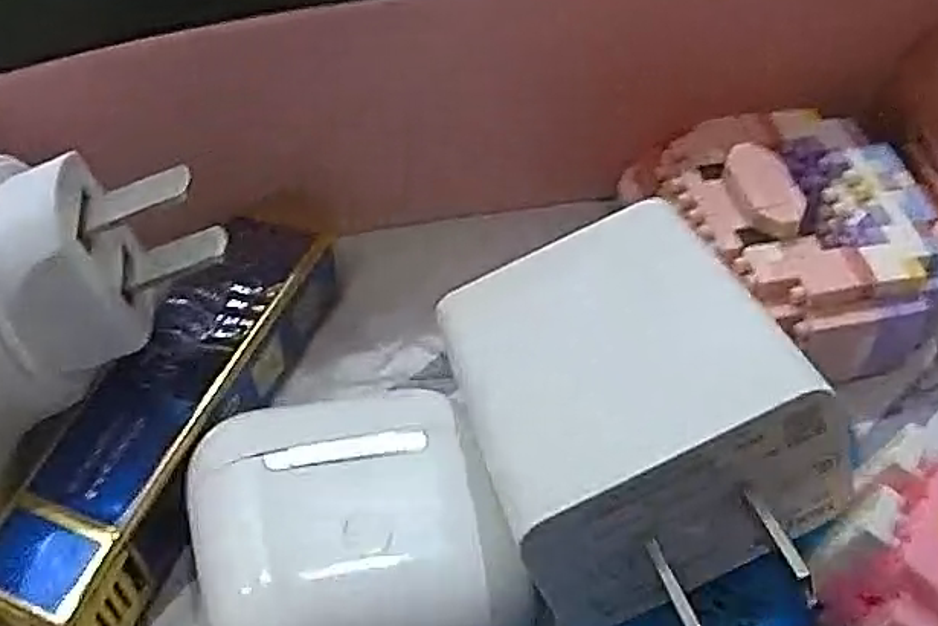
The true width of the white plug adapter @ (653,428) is 0.04 m.
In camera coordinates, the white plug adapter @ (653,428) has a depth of 0.10 m.
